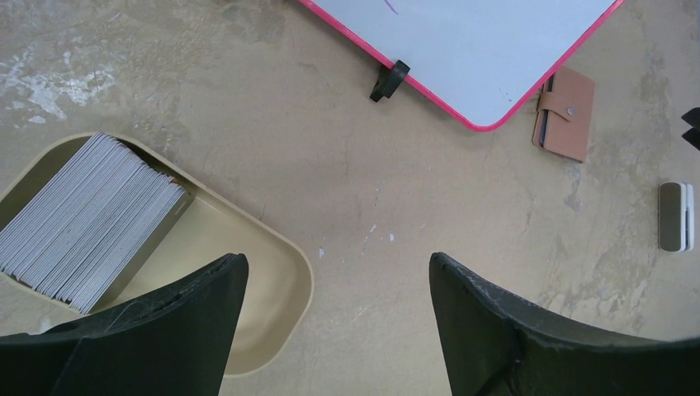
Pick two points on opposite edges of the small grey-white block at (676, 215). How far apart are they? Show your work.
Actual size ~ 10.1 cm
Endpoints: (676, 182), (676, 252)
Size in the image = 252 - 182 = 70 px
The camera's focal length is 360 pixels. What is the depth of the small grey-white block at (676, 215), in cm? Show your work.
Distance = focal length * actual size / size in the image = 360 * 10.1 / 70 = 51.9 cm
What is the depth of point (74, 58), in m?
0.237
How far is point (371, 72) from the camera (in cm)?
33.1
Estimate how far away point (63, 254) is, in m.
0.185
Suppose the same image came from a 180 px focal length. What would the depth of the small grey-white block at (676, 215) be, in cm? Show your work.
Distance = focal length * actual size / size in the image = 180 * 10.1 / 70 = 26.0 cm
